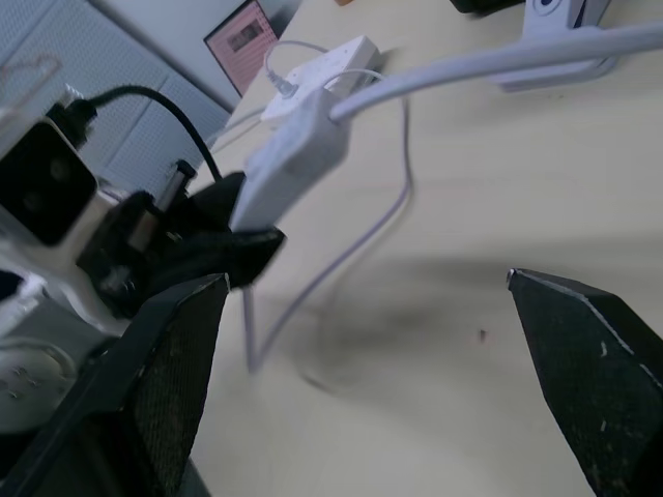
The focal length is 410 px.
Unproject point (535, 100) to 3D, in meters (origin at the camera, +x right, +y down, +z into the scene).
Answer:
(0.130, -0.092, 0.253)

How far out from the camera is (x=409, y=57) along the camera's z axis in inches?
15.62

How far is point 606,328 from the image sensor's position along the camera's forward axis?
0.219 ft

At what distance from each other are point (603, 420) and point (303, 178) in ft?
0.303

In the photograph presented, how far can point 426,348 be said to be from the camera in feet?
0.711

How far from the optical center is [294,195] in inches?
5.12

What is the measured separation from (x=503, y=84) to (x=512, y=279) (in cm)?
21.7

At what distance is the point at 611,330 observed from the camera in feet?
0.216

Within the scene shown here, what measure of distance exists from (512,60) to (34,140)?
0.170 meters

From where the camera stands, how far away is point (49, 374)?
0.743 ft

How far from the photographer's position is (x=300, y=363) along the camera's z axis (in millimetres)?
275

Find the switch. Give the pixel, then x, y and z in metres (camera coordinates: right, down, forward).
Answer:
(292, 156), at (-0.010, -0.026, 0.118)

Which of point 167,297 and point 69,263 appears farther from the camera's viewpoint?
point 69,263

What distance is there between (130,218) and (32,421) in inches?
5.74

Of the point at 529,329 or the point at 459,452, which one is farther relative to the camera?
the point at 459,452

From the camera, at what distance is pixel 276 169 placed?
0.123 meters

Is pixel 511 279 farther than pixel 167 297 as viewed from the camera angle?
Yes

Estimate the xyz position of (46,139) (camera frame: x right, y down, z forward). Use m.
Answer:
(-0.112, -0.044, 0.162)
